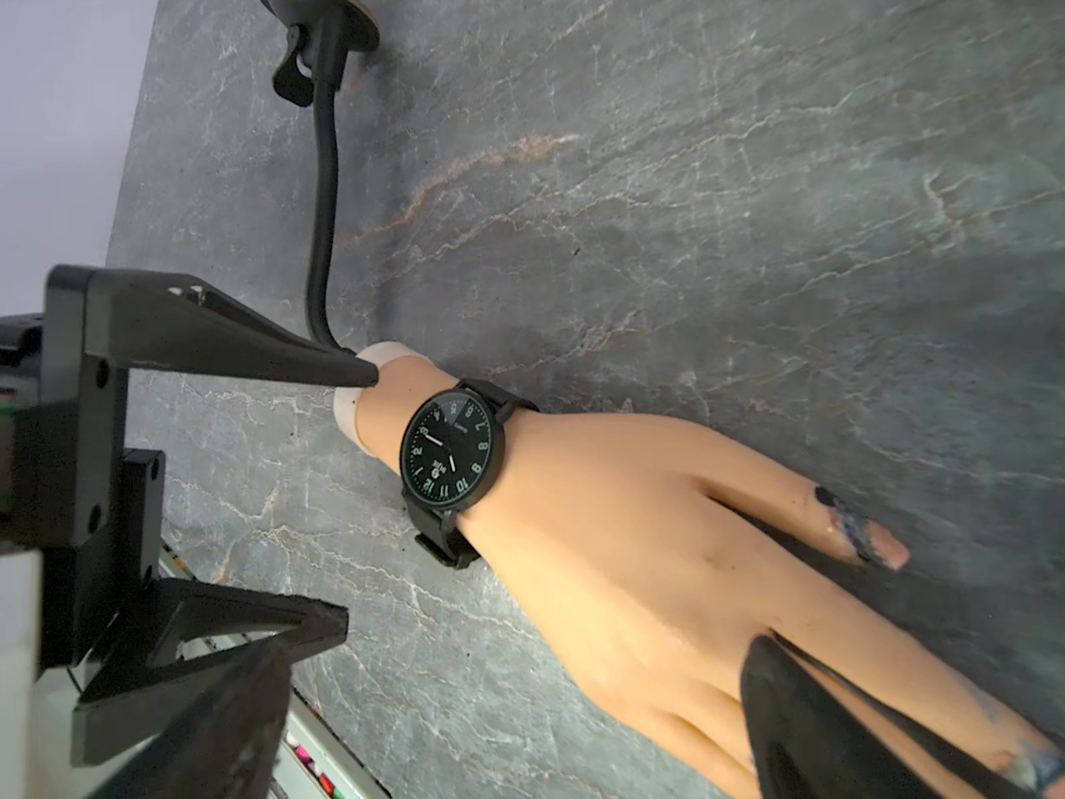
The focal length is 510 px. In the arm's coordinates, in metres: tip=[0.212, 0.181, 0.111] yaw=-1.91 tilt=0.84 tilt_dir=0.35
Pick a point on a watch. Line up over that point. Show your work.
Watch: pixel (453, 450)
Spot straight below the gripper: (638, 600)
Gap right in the image ≈ -0.064 m
Gap up in the image ≈ 0.039 m
Image right, in the arm's axes = (cos(yaw), sin(yaw)) = (cos(-1.91), sin(-1.91)) = (-0.333, -0.943)
Image up, in the arm's axes = (-sin(yaw), cos(yaw)) = (0.943, -0.333)
Move = gap right × image right + gap up × image up = -0.064 × (-0.333, -0.943) + 0.039 × (0.943, -0.333) = (0.058, 0.047) m
Target = tip + move = (0.212, 0.181) + (0.058, 0.047) = (0.270, 0.228) m
Length of the move = √(0.058² + 0.047²) = 0.075 m
Lined up before the move (within 0.02 m)? 0.075 ≥ 0.02, so no
